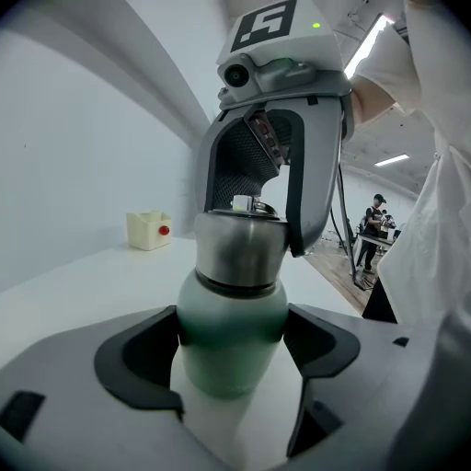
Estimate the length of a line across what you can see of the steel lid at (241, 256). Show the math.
True span: about 4.0 cm
Edges: (241, 212), (241, 287)
Apparent span = 287 - 212 = 75 px
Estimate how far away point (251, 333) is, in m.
0.07
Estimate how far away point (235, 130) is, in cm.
9.3
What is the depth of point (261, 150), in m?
0.12
